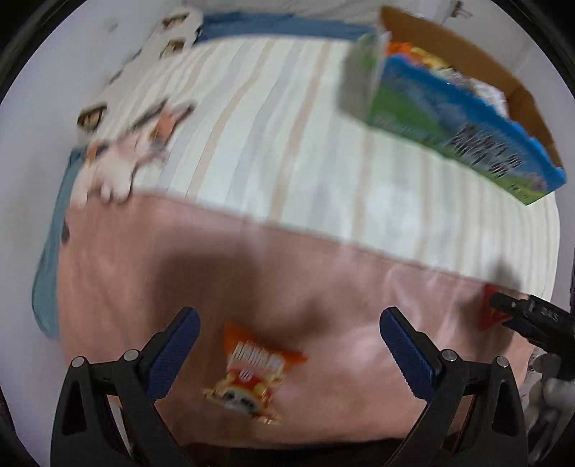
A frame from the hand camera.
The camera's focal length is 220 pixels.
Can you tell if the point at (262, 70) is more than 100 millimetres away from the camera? yes
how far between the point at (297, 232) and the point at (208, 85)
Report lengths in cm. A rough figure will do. 23 centimetres
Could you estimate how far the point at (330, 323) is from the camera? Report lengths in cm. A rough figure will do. 20 centimetres
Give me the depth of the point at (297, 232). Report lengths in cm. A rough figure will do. 21 centimetres
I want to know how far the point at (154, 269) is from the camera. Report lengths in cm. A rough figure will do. 19 centimetres
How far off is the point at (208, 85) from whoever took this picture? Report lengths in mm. 227 millimetres
